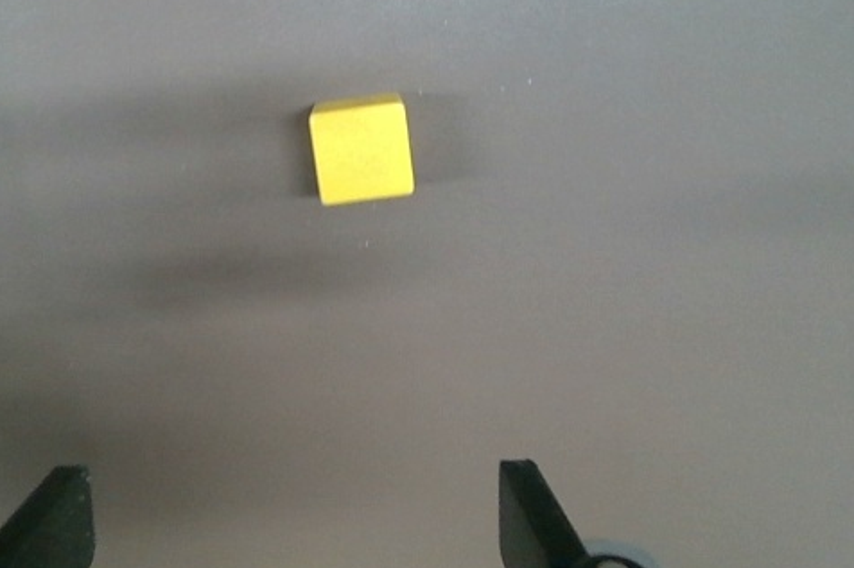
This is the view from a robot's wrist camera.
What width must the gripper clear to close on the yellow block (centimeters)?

5.0

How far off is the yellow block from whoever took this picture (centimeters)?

36.8

